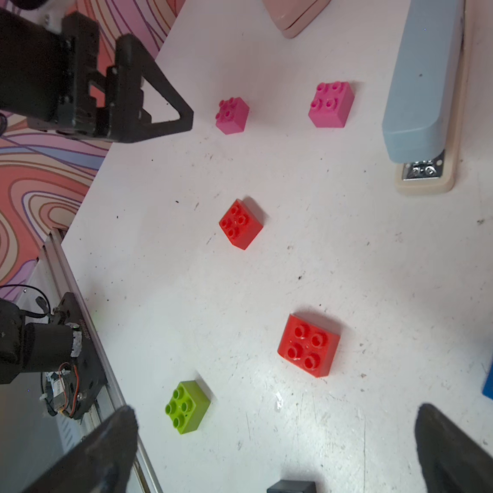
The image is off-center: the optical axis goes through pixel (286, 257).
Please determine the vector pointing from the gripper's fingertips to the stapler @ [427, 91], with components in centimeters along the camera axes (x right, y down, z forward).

(8.9, -14.4, 8.0)

